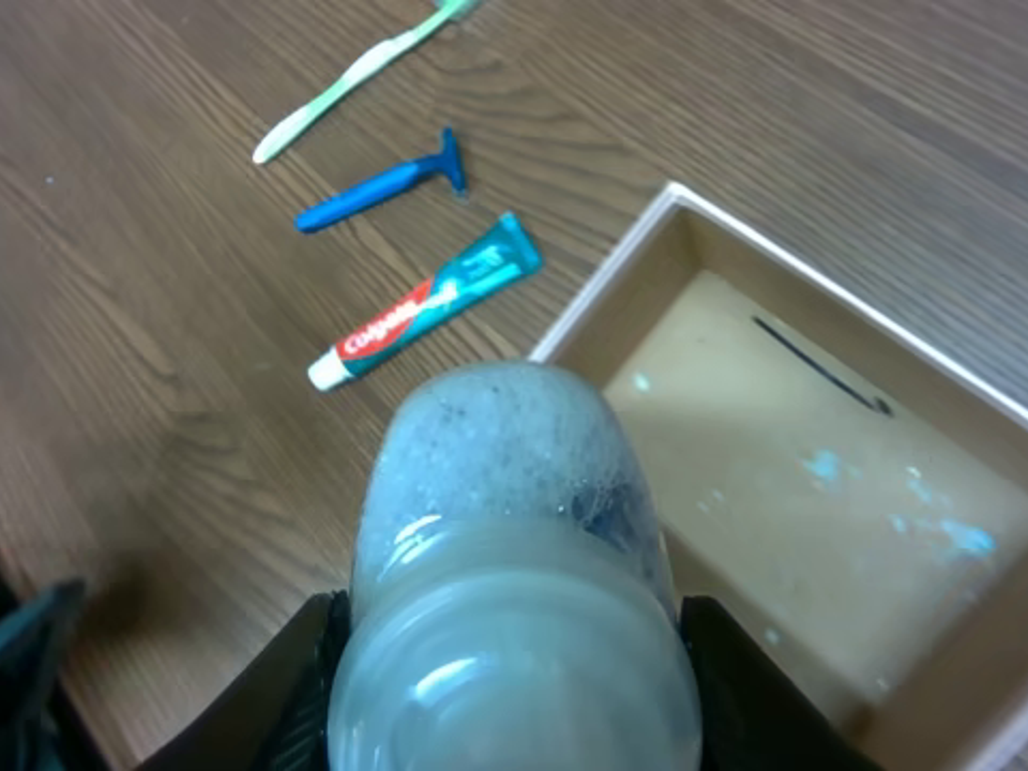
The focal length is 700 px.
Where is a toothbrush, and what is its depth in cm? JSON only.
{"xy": [395, 46], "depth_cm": 42.6}
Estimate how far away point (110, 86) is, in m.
0.532
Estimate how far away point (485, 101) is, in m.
0.406
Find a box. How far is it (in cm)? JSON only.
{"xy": [932, 553], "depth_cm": 29.3}
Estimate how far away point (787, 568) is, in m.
0.313
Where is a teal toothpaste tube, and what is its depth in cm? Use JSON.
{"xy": [500, 260], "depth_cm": 37.9}
